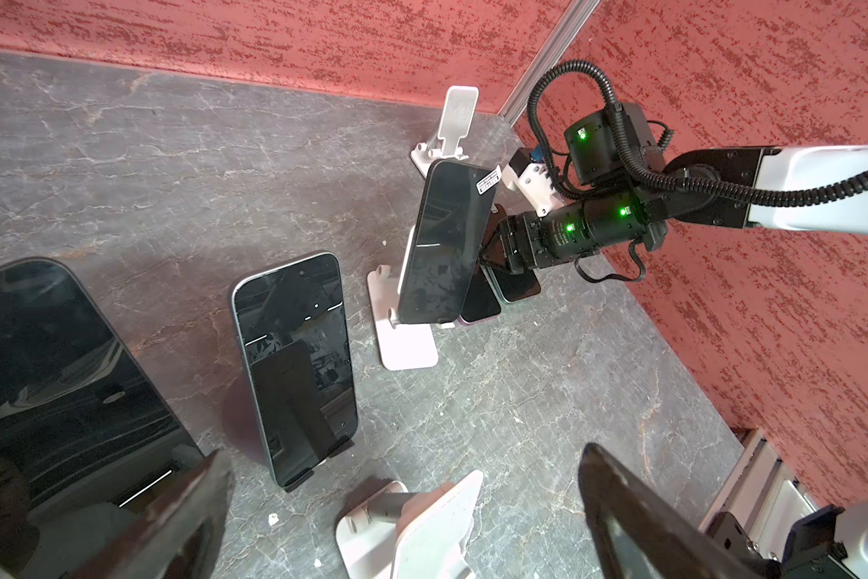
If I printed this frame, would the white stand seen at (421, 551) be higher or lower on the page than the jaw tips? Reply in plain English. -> The white stand seen at (421, 551) is lower in the frame.
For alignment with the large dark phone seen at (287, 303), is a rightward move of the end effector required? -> Nope
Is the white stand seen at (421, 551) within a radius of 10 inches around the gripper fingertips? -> Yep
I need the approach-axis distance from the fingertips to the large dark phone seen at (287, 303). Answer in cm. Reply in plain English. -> Depth-wise, along the approach, the large dark phone seen at (287, 303) lies in front of the fingers by 12 centimeters.
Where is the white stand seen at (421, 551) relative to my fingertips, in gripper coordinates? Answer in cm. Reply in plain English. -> The hand-frame displacement from the fingertips to the white stand seen at (421, 551) is 1 centimeter right, 13 centimeters down and 4 centimeters forward.
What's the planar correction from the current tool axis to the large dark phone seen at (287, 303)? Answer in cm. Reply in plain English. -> The in-plane displacement from the gripper axis to the large dark phone seen at (287, 303) amounts to 7 centimeters left and 3 centimeters down.
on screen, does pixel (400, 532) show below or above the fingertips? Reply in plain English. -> Pixel (400, 532) appears below the fingertips in the image.
